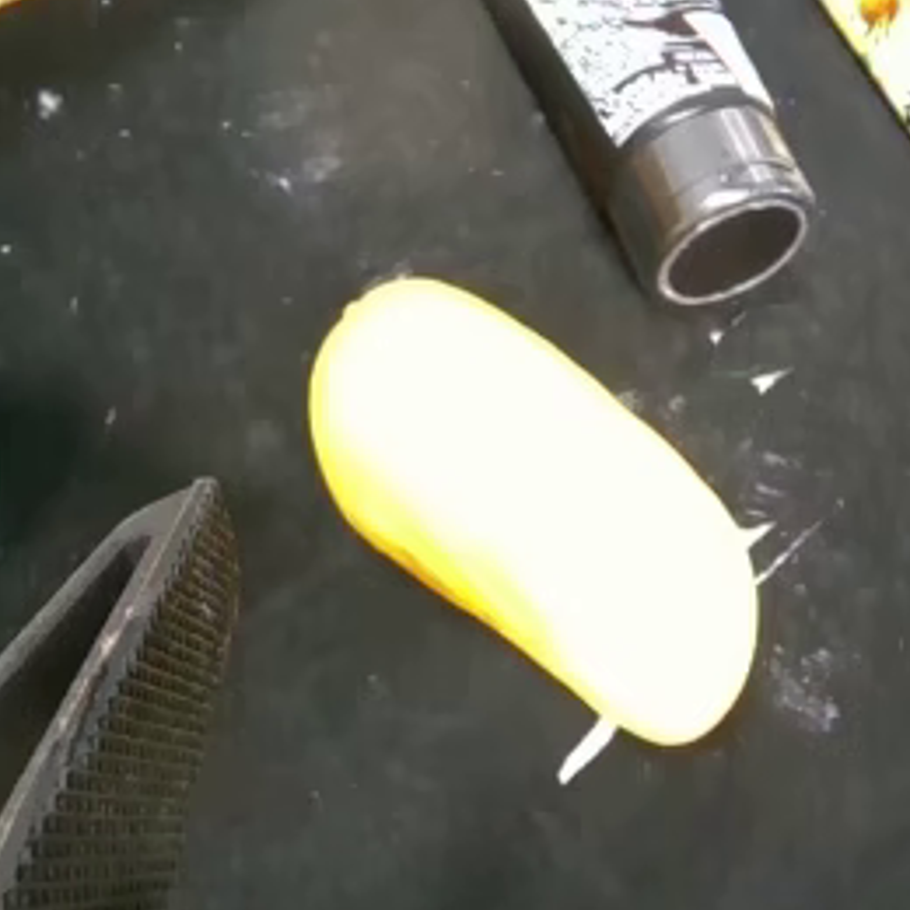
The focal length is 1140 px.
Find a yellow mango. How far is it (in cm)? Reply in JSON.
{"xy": [498, 474], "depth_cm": 23.3}
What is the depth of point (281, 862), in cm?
24.1
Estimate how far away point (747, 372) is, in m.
0.314
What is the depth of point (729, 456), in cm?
30.5
